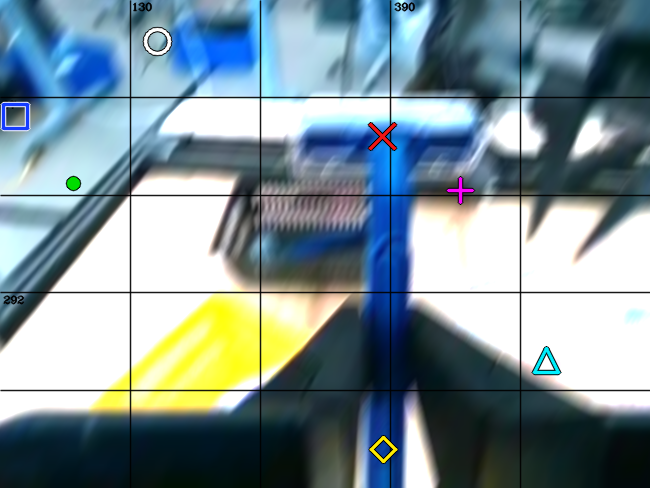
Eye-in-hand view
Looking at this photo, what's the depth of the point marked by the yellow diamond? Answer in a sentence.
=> It's 10 cm away.
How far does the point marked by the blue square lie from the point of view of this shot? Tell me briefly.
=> 252 cm.
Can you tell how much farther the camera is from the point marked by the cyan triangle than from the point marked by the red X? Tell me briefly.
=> Estimated 23 cm.
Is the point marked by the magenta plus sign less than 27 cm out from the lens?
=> No
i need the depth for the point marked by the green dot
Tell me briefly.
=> Maybe 203 cm.
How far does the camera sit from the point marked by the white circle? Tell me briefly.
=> Depth: 310 cm.
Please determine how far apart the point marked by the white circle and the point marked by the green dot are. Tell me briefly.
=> 156 cm or so.
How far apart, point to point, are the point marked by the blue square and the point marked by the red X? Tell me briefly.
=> Around 306 cm, point to point.
